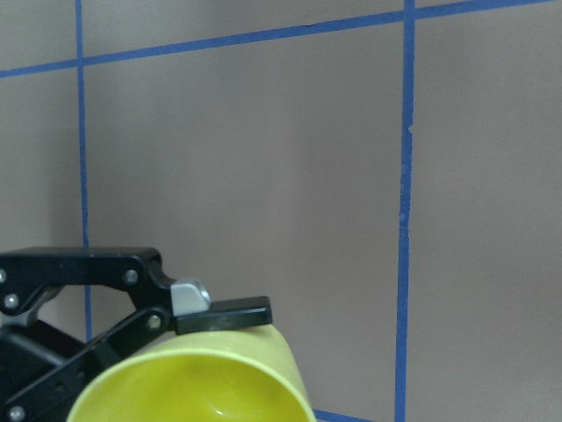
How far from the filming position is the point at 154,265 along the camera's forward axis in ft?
0.641

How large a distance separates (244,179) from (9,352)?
11.30 inches

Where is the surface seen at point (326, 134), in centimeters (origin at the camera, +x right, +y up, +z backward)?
(4.5, 7.5, -40.7)

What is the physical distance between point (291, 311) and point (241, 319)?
0.250 m

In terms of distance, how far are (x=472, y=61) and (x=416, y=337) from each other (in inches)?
10.11

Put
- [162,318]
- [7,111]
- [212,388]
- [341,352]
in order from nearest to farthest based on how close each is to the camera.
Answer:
[162,318] → [212,388] → [341,352] → [7,111]

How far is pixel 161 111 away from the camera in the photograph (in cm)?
47.7

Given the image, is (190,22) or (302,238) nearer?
(302,238)

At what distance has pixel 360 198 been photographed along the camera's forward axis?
399mm

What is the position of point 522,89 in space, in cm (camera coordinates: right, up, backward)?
(20.5, 10.2, -34.3)

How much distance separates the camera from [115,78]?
0.497m

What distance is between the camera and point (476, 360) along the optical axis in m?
0.370

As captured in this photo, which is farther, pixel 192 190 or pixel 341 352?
pixel 192 190

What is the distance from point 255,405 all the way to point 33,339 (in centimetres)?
11.4

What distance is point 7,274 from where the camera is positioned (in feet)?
0.630

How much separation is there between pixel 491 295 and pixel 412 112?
7.08 inches

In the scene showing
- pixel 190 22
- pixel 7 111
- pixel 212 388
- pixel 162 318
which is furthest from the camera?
pixel 7 111

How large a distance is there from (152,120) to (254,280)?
22.5 centimetres

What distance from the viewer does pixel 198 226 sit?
18.44 inches

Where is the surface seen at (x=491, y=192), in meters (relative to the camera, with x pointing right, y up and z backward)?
(0.185, 0.015, -0.357)

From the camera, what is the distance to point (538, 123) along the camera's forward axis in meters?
0.341

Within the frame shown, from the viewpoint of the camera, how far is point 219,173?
45.3 centimetres
